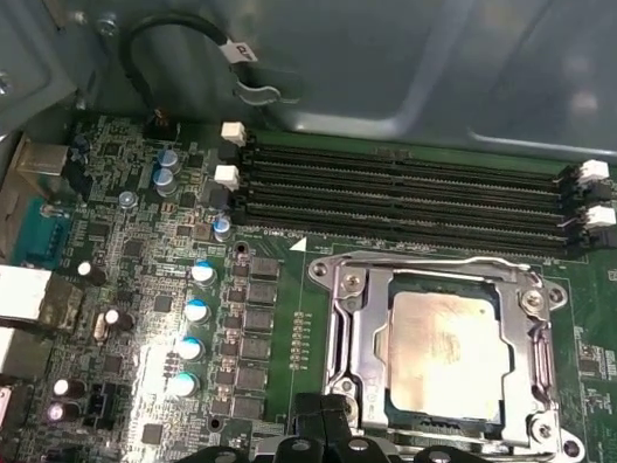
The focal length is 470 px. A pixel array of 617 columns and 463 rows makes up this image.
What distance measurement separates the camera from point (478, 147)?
207 millimetres

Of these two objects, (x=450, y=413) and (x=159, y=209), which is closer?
(x=450, y=413)

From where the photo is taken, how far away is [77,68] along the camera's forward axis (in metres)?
0.151

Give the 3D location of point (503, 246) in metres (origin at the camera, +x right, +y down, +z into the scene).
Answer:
(0.079, 0.006, 0.190)

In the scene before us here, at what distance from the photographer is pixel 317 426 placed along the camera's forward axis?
129 millimetres

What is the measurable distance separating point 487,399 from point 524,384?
0.050ft

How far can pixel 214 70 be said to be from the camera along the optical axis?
17.6 centimetres

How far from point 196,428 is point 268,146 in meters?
0.114

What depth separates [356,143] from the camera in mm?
205

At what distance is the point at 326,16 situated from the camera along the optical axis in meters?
0.153

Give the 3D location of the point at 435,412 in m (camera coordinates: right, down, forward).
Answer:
(0.044, 0.062, 0.160)

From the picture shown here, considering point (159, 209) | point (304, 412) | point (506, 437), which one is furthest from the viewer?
point (159, 209)

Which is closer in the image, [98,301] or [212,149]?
[98,301]

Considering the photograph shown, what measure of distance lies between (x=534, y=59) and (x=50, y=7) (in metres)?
0.154

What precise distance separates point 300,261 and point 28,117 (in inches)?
4.25

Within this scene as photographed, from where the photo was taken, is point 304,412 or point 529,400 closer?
point 304,412

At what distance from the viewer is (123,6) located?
150 millimetres

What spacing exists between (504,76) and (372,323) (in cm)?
10.1

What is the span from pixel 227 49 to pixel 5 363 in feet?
0.420

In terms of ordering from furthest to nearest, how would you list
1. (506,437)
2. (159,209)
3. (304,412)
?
1. (159,209)
2. (506,437)
3. (304,412)

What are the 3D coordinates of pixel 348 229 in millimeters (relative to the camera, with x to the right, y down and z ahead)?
(16, -1, 190)

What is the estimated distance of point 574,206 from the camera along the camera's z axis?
19.2 cm

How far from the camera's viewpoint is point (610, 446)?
0.168 metres
